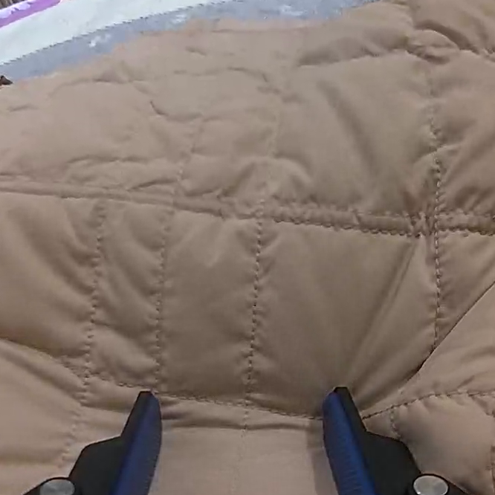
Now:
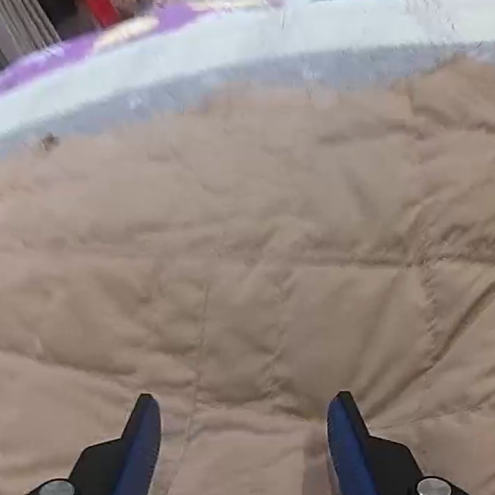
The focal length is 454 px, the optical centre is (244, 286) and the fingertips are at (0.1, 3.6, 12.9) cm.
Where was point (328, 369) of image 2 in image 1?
[319, 357]
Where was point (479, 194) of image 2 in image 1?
out of view
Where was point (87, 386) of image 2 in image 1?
[27, 366]
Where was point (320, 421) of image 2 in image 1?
[309, 416]
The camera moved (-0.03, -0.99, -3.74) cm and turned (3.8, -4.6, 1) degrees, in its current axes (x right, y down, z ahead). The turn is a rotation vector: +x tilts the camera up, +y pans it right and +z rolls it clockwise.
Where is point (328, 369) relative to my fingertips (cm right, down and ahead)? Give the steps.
In image 1: (319, 357)
Lens distortion: small
With the camera's turn undone = (319, 357) rotated by (-3.8, 4.6, -1) degrees = (360, 388)
Shift in x = 360 - 328 = 32 px
Pixels from centre = 360 - 244 = 116 px
Depth = (focal length * move right - pixels from centre * move ahead) / shift = (454 * (-0.03) - 116 * (-3.74)) / 32 = (-13.62 - (-433.84)) / 32 = 420.22 / 32 = 13.1 cm
Right of the camera = (x - centre x) * depth / focal length = (328 - 244) * 13.1 / 454 = 2.4 cm
Down from the camera = (y - centre y) * depth / focal length = (369 - 286) * 13.1 / 454 = 2.4 cm
From the fingertips = (right, down, depth) - fingertips = (2.4, 2.4, 13.1) - (0.1, 3.6, 12.9) = (2.3, -1.2, 0.2) cm
Would closing now pinch that exact spot? maybe
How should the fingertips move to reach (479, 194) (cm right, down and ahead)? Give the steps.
In image 1: out of view, so can't triangulate
Depth by eye ≈ 14.5 cm
Right of the camera ≈ 8.4 cm
Down from the camera ≈ -3.3 cm
From the fingertips = (right, down, depth) - fingertips = (8.4, -3.3, 14.5) - (0.1, 3.6, 12.9) = (8.3, -6.9, 1.6) cm
Would closing now pinch that exact spot? no
